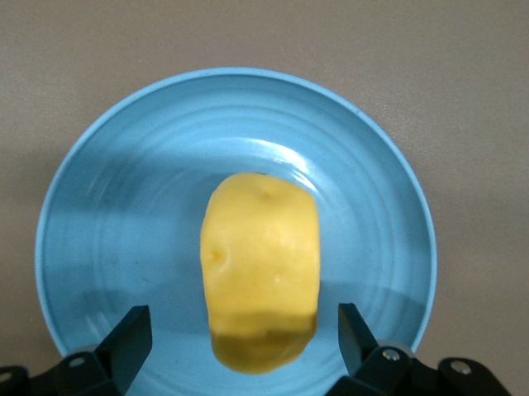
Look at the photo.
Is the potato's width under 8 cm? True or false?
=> true
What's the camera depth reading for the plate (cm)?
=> 16.5 cm
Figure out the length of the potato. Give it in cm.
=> 8.7 cm
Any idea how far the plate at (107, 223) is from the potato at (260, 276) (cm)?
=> 8.9 cm
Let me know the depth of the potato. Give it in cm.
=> 13.0 cm
